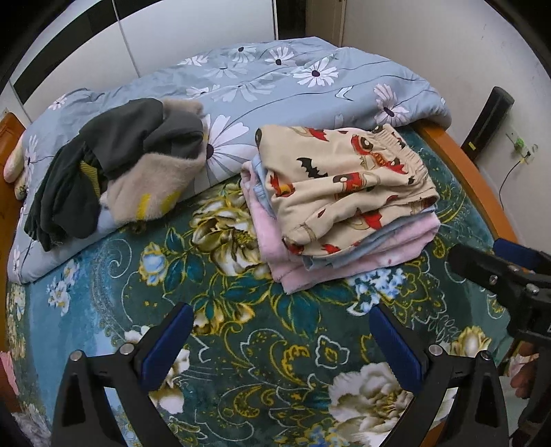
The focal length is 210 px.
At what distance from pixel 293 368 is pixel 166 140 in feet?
1.399

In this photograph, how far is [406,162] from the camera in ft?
0.828

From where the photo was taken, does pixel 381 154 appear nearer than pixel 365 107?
Yes

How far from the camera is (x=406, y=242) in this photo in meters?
0.300

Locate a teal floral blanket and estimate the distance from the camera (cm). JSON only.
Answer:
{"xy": [241, 344], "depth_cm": 27.7}

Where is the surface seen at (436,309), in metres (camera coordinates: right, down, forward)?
(0.269, 0.125, 0.276)

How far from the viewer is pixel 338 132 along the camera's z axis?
0.288 metres

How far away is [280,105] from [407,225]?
0.363 m

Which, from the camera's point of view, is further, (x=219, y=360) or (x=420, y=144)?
(x=420, y=144)

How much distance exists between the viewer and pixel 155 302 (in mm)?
304

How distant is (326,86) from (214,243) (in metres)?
0.463

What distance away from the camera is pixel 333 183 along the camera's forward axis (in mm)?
228

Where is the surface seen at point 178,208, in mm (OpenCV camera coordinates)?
(-198, -56, 380)

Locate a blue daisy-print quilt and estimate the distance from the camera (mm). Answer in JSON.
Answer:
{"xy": [276, 83], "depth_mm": 478}

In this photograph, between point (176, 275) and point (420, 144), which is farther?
point (420, 144)

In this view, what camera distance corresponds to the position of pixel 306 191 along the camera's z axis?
0.223m

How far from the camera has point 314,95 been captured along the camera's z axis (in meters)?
0.420

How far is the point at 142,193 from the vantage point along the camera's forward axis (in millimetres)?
315

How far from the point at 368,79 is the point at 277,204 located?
487 mm
